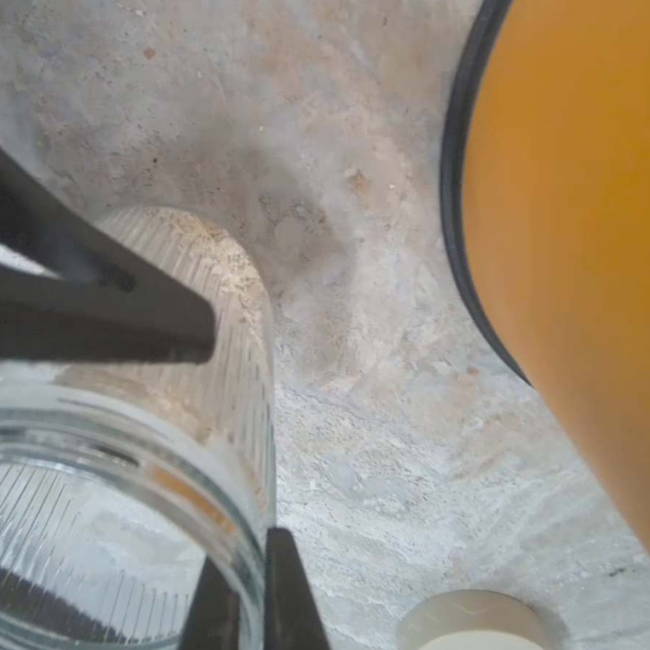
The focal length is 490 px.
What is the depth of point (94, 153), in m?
0.196
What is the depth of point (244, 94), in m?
0.182
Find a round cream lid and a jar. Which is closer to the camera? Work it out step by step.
Round cream lid: at (472, 637), depth: about 25.8 cm
Jar: at (31, 564), depth: about 12.3 cm
Comparison: 12.3 < 25.8
Answer: jar
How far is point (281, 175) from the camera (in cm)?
19.2
